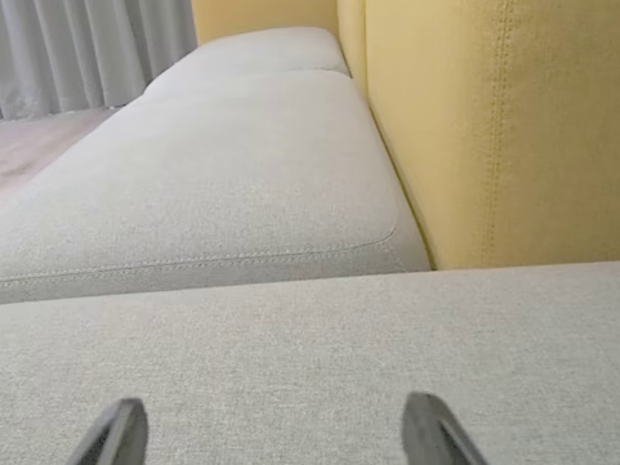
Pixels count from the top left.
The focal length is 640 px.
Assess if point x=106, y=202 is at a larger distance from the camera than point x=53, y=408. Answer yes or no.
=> yes
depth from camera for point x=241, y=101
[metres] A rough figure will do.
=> 1.22
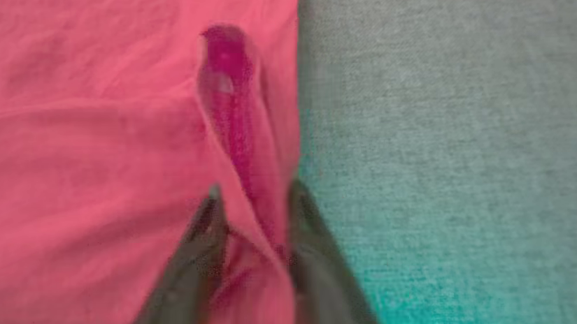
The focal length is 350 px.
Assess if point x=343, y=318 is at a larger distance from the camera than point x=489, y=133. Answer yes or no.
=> no
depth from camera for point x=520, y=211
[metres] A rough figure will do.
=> 0.10
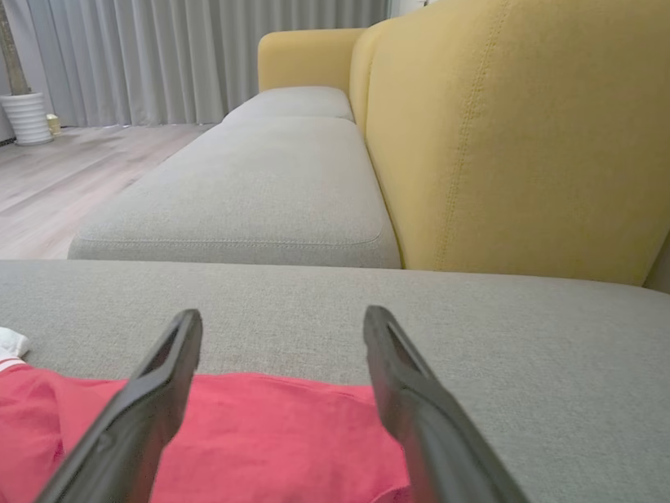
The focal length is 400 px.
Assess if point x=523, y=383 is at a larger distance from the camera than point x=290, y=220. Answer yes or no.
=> no
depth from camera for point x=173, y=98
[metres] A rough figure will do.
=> 3.62
